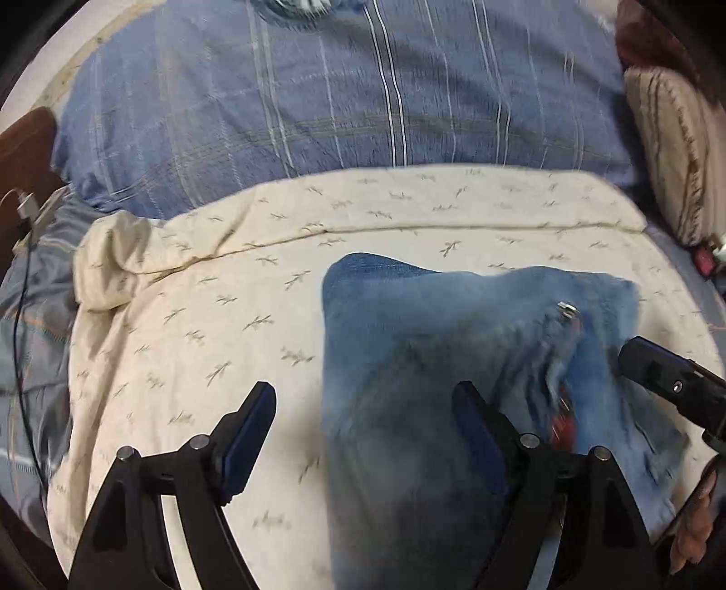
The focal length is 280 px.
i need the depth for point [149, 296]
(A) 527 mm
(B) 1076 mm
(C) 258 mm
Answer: C
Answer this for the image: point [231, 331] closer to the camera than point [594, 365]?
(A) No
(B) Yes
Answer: A
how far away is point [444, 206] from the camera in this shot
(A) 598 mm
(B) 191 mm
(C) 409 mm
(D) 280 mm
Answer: D
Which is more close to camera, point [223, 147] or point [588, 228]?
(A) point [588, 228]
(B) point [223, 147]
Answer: A
